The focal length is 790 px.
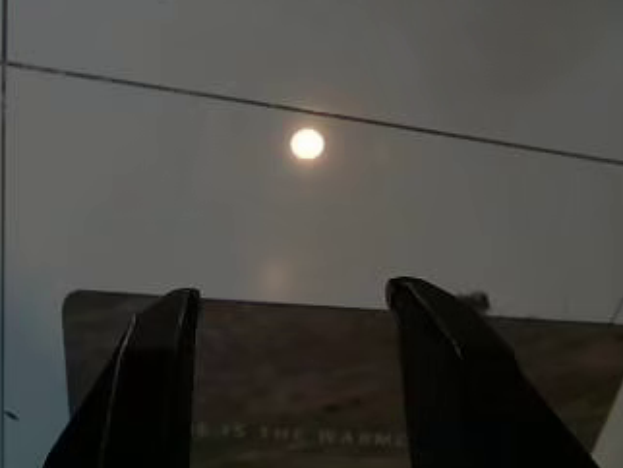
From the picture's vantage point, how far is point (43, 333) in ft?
2.404

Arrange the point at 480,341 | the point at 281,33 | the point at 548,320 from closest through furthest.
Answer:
the point at 480,341, the point at 281,33, the point at 548,320

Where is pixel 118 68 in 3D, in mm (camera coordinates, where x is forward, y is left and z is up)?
(587, 148, 128)

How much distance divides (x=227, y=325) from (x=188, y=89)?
9.44 inches

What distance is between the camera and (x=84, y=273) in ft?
2.284

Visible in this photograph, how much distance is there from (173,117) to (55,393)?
0.335m

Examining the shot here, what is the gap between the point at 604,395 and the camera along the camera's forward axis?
31.46 inches

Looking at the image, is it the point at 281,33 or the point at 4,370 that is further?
the point at 4,370

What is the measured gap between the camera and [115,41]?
574mm

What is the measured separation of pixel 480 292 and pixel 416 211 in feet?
0.352

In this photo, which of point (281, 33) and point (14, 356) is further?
point (14, 356)

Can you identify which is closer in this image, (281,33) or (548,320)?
(281,33)

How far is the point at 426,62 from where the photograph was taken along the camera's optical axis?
0.598 m

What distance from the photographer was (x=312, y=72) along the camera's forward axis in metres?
0.596

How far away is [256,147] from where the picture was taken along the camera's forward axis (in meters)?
0.632

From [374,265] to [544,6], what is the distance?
25.5 cm

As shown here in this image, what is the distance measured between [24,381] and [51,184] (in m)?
0.235

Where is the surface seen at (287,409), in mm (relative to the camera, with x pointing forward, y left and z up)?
(796, 25, -174)

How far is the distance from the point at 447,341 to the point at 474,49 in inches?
21.01

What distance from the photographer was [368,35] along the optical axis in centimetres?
58.3

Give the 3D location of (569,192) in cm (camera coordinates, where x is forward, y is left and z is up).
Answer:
(66.9, -21.1, 3.6)

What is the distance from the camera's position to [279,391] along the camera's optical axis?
78.2cm

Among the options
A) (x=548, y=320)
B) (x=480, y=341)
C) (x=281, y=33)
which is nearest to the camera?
(x=480, y=341)
